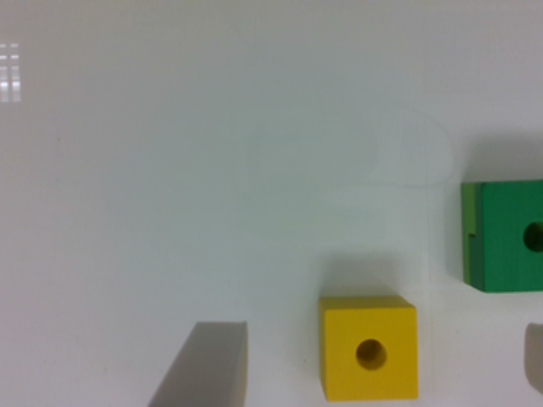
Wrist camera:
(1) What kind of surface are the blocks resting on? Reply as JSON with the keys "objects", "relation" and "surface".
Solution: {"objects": "blocks", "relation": "on", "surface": "smooth, pale, slightly shiny surface"}
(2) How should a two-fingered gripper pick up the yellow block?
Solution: Grip two opposite flat sides.
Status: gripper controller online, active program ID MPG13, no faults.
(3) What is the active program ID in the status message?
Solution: MPG13
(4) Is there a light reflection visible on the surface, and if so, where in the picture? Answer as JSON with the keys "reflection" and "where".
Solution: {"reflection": true, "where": "near the left edge, towards the top"}
(5) what is distance of the spot at pixel (39,329) to the camera
Give it in millimeters. A rough figure will do. Leave out the unit.
Solution: 293
